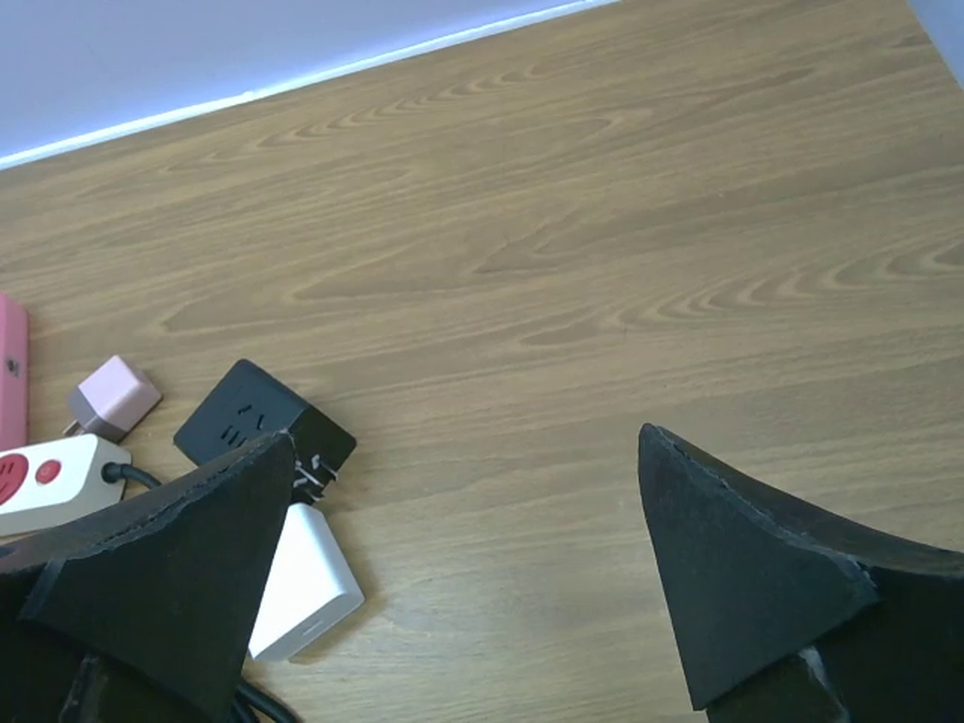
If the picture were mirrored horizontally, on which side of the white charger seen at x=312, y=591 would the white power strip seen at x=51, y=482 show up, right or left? right
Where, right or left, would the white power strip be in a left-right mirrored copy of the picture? right
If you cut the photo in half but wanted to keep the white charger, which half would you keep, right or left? left
